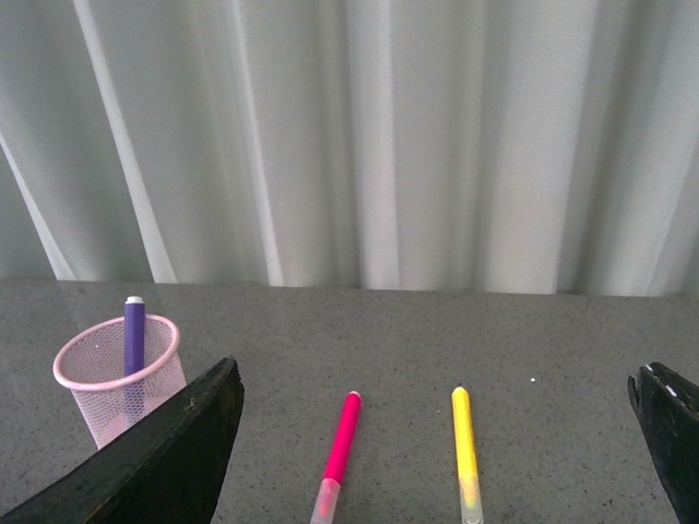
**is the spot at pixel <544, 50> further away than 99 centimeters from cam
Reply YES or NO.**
NO

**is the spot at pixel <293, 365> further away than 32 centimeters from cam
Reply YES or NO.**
YES

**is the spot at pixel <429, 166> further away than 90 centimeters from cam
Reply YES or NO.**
NO

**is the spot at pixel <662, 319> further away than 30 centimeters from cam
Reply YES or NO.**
YES

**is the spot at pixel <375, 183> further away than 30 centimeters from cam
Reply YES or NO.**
YES

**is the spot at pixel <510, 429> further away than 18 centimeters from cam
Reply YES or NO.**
YES

